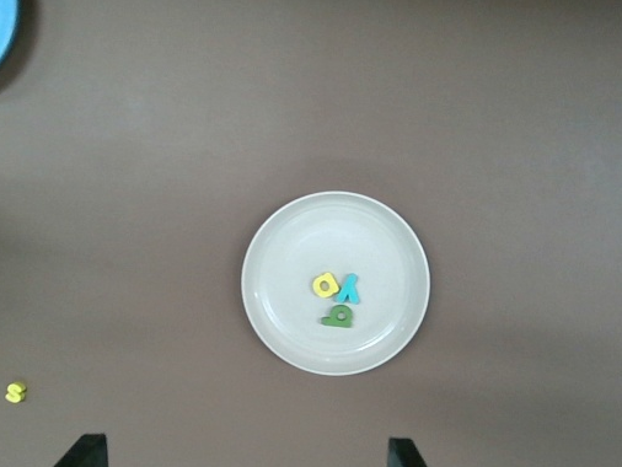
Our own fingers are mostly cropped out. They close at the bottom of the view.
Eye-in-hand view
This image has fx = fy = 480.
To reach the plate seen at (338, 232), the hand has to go right.
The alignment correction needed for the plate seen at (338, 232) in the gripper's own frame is 7 cm right and 6 cm up.
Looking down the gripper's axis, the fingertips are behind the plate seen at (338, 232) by 36 cm.
